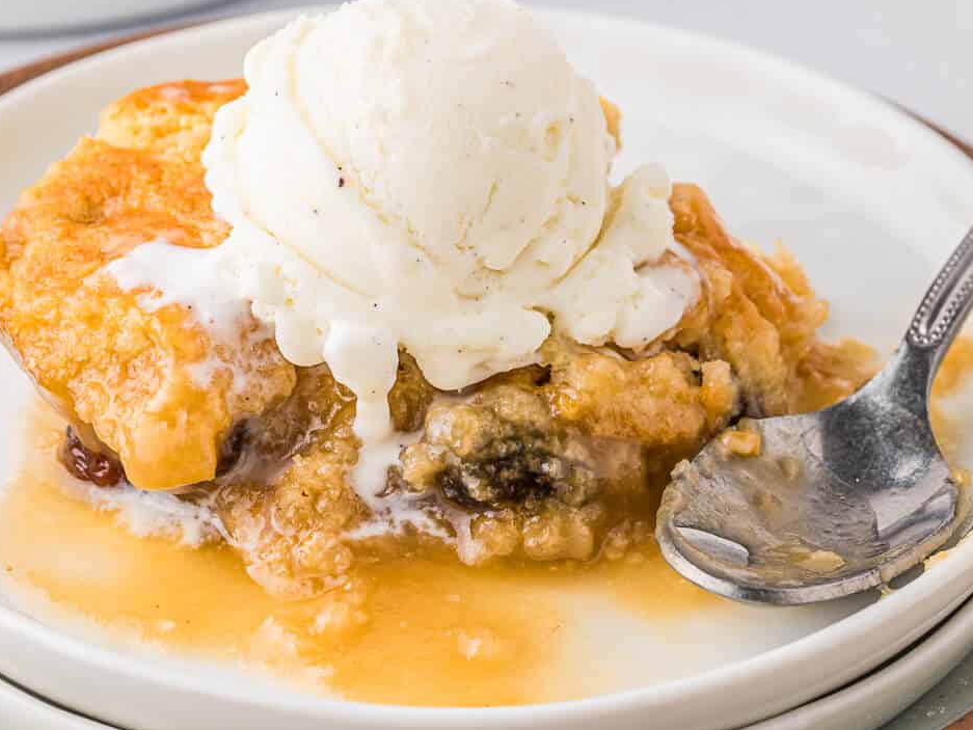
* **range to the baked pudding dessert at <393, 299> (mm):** 463
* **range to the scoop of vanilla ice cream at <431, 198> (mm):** 464
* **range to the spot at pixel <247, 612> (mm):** 449
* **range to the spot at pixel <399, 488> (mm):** 464
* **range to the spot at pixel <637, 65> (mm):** 541
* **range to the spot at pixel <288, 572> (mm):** 452
